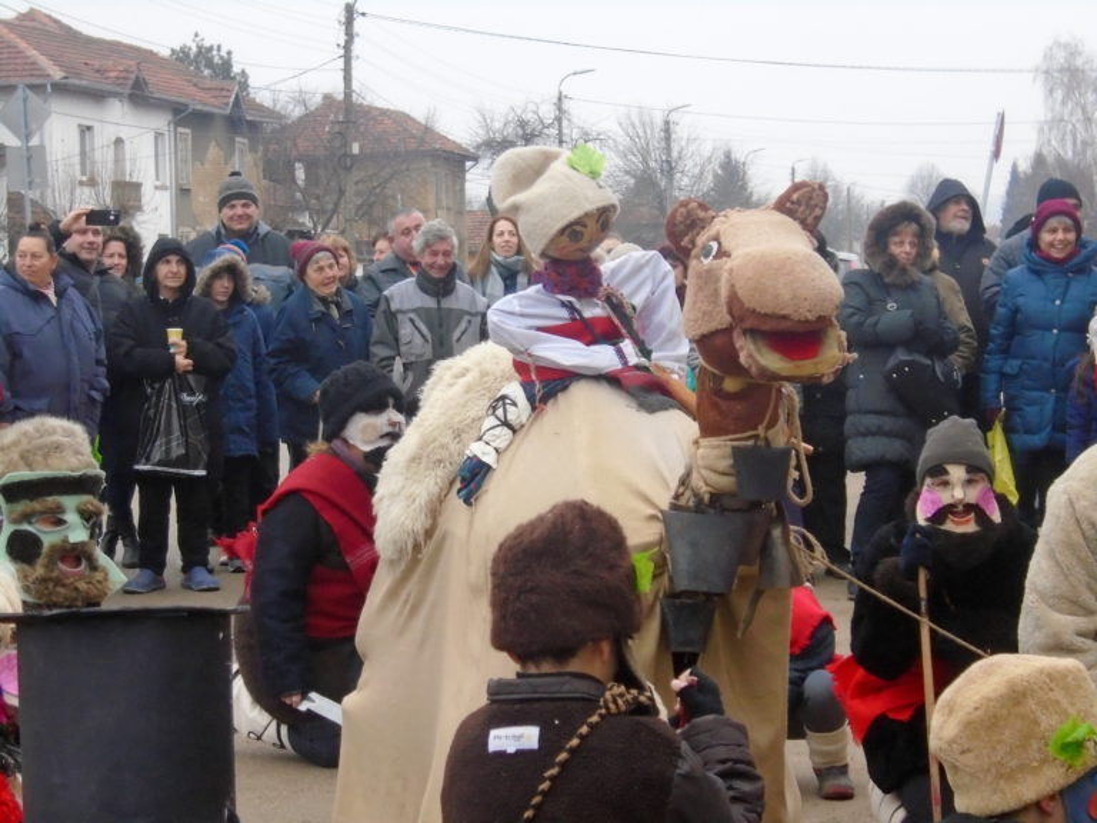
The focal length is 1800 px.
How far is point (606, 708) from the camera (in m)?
3.086
